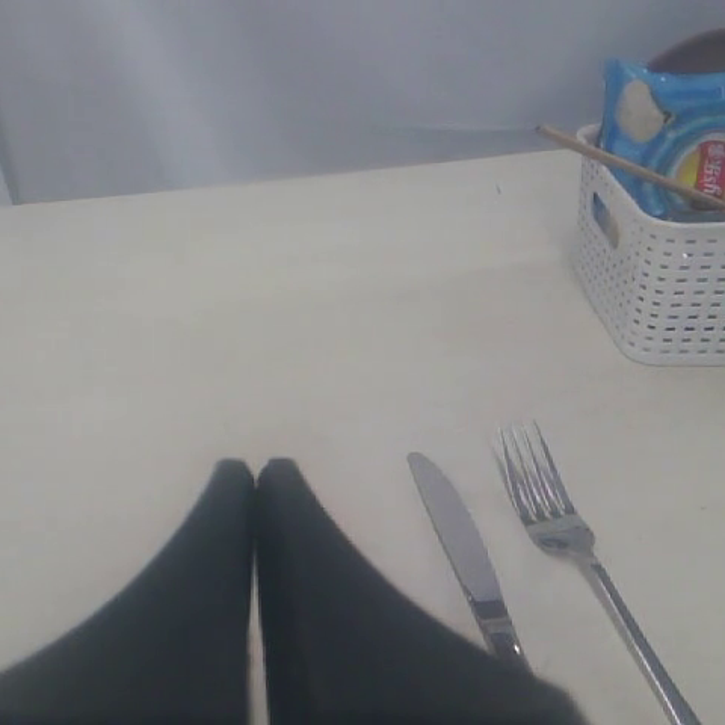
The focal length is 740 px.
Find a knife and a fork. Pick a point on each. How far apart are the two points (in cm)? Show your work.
Knife: at (468, 553), depth ≈ 32.0 cm
Fork: at (573, 536), depth ≈ 32.2 cm
Difference across the image ≈ 4.5 cm
Depth difference = 32.2 − 32.0 = 0.2 cm
Straight-line distance = √(difference across the image² + depth difference²) = √(4.5² + 0.2²) = 4.5 cm
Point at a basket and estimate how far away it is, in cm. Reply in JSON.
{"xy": [669, 278], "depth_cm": 38.6}
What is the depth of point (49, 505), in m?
0.374
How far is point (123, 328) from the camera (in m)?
0.501
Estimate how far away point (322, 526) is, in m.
0.091
